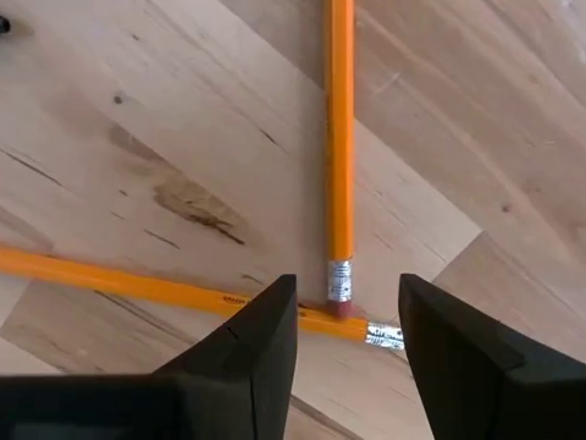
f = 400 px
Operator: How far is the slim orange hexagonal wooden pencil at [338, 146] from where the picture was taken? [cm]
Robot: 11.2 centimeters
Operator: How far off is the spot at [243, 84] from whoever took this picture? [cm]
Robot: 10.9 centimeters
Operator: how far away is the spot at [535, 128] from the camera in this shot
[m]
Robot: 0.108 meters
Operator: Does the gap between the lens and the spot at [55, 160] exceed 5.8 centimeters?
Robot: yep
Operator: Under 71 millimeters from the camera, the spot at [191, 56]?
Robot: nope
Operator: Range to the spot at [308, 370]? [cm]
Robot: 13.8 centimeters
